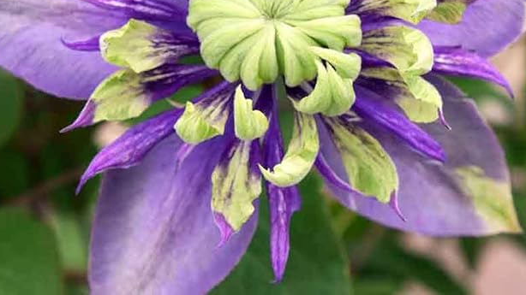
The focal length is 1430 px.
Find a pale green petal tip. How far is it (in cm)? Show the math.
Pixel: (236, 186)
Edge pixels: (232, 229), (241, 141)
Size in pixels = √((241 − 232)² + (229 − 141)²) = 88 px
Real size ≈ 1.8 cm
Depth = focal length × real size / size in pixels = 1430 × 1.8 / 88 = 29.2 cm
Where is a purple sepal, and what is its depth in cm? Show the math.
Pixel: (279, 201)
Edge pixels: (274, 103), (281, 280)
Size in pixels = √((281 − 274)² + (280 − 103)²) = 177 px
Real size ≈ 3.5 cm
Depth = focal length × real size / size in pixels = 1430 × 3.5 / 177 = 28.3 cm
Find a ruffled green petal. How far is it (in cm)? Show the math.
Pixel: (296, 154)
Edge pixels: (279, 185), (313, 118)
Size in pixels = √((313 − 279)² + (185 − 118)²) = 75 px
Real size ≈ 1.5 cm
Depth = focal length × real size / size in pixels = 1430 × 1.5 / 75 = 28.6 cm
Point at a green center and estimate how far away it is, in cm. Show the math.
Pixel: (271, 14)
Edge pixels: (190, 6), (358, 25)
Size in pixels = √((358 − 190)² + (25 − 6)²) = 169 px
Real size ≈ 3.3 cm
Depth = focal length × real size / size in pixels = 1430 × 3.3 / 169 = 27.9 cm
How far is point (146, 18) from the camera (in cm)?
29.0
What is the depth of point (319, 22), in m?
0.278
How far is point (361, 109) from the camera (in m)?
0.289
